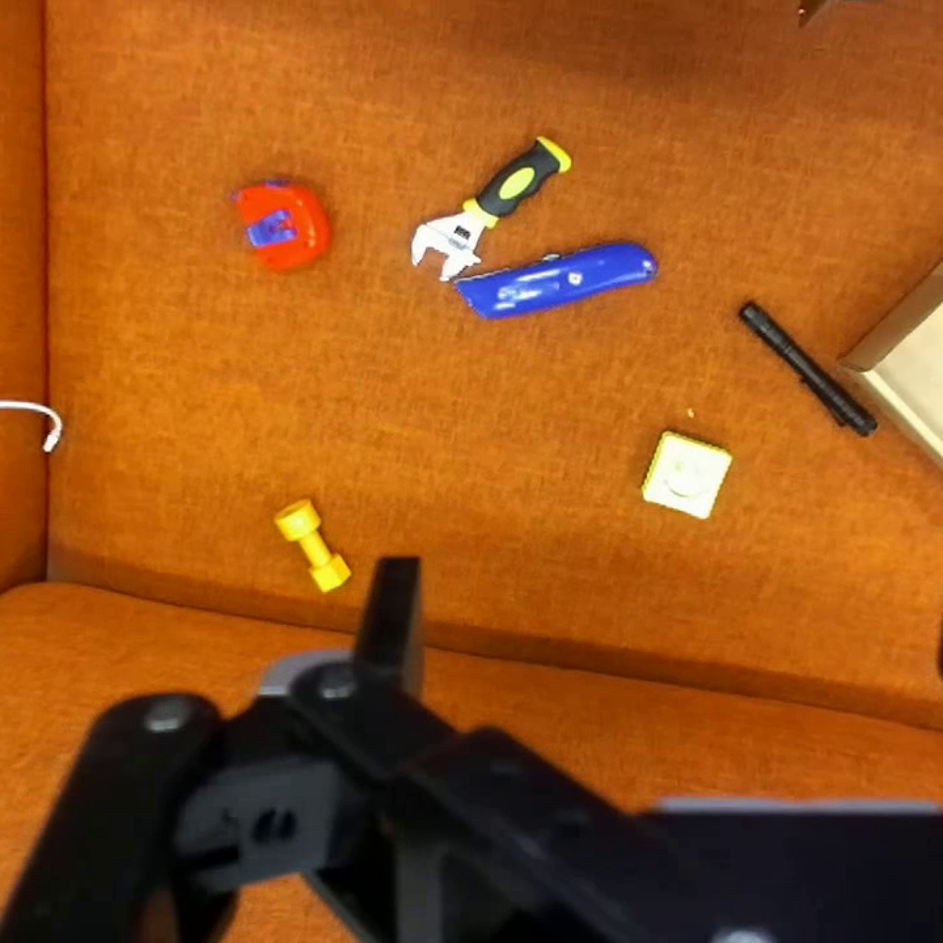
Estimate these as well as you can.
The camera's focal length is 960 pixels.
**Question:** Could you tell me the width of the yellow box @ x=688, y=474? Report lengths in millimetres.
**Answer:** roughly 54 mm

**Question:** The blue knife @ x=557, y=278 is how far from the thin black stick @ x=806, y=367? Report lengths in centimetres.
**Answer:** approx 18.8 cm

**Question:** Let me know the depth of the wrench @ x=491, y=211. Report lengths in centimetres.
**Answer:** The depth is 67.7 cm.

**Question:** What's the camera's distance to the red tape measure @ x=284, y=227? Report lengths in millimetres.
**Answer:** I'd estimate 668 mm.

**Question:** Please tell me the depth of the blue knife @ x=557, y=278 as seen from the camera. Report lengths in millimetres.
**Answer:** Approximately 678 mm.

